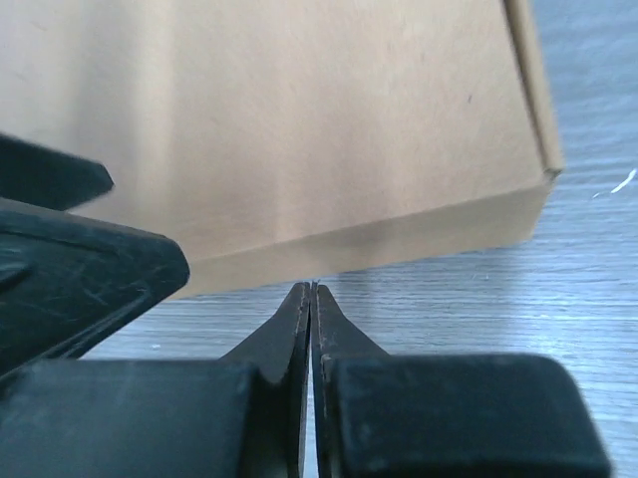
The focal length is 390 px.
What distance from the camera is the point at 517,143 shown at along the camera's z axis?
0.135 m

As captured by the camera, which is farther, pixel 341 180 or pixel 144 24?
pixel 144 24

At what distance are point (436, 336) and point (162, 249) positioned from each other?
0.491 ft

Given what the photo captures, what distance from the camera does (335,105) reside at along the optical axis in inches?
6.12

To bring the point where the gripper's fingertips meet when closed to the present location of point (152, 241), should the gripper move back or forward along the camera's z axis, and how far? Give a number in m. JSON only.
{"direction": "back", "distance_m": 0.055}

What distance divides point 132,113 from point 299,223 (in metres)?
0.100

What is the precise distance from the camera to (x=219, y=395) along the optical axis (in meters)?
0.033

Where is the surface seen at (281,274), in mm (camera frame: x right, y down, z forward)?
(-17, 16, 206)

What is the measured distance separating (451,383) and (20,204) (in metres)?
0.084

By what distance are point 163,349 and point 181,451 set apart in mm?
234

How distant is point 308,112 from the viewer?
0.158 m

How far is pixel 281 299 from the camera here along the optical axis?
0.732ft

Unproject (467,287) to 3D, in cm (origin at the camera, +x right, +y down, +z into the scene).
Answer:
(7.7, 2.2, 19.6)

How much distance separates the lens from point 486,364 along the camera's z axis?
1.34 inches

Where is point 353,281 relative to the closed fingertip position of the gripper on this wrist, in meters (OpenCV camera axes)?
(0.024, 0.003, 0.063)

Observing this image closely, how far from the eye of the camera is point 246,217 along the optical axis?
0.536 feet

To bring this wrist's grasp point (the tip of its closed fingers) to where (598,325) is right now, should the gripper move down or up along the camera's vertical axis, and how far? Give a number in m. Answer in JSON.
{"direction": "down", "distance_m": 0.020}

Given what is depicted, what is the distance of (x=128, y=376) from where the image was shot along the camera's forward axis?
0.034 meters

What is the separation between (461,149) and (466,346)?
0.103 metres

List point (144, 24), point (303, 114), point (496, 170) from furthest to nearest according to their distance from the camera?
point (144, 24) → point (303, 114) → point (496, 170)

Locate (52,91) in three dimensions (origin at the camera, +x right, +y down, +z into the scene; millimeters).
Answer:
(-134, -78, 199)

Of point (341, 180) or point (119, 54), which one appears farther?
point (119, 54)

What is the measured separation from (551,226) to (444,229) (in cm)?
6.5

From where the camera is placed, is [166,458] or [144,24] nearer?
[166,458]

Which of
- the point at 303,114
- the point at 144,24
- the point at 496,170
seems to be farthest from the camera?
the point at 144,24

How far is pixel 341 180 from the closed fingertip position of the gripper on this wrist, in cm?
4.4

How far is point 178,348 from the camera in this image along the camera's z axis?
0.240 m
